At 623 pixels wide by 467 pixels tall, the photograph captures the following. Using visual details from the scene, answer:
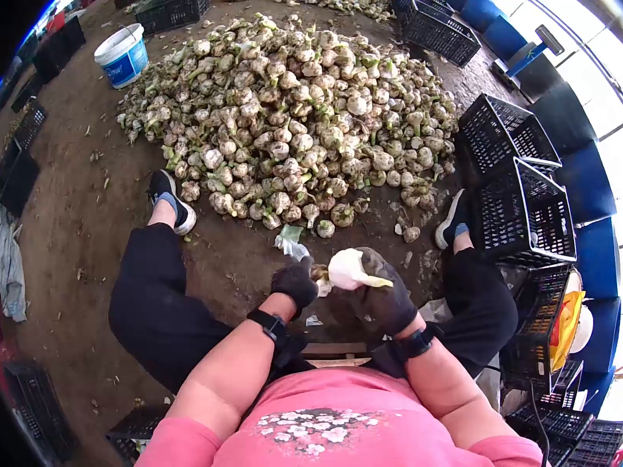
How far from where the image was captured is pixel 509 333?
13.70 inches

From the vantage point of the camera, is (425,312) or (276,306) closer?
(276,306)

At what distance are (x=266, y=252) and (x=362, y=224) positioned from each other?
0.955 ft

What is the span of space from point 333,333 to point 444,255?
448 mm

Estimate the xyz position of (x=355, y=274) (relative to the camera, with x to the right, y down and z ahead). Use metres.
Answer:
(0.059, 0.055, 0.316)

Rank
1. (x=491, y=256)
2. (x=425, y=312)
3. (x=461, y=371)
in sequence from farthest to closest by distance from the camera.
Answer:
(x=425, y=312) > (x=491, y=256) > (x=461, y=371)

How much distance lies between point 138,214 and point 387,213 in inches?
31.36

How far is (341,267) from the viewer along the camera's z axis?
0.330 metres

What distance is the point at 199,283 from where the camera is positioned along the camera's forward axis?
60.2cm

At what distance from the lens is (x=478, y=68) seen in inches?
41.57

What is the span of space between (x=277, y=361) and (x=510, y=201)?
743mm

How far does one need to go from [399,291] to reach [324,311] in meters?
0.370

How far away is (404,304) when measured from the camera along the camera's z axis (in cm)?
31.2

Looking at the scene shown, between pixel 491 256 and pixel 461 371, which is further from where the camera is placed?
pixel 491 256

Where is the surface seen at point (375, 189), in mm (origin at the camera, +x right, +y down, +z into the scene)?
(202, -139, 734)

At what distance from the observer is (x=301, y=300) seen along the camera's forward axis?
1.246 feet

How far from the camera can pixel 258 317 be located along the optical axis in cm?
34.6

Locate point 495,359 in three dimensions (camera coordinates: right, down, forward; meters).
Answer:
(0.564, 0.393, 0.505)

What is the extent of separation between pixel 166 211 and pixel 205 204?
139mm

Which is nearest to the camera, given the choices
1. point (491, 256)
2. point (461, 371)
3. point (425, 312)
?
point (461, 371)

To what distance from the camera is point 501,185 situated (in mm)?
589

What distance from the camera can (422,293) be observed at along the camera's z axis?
2.271ft
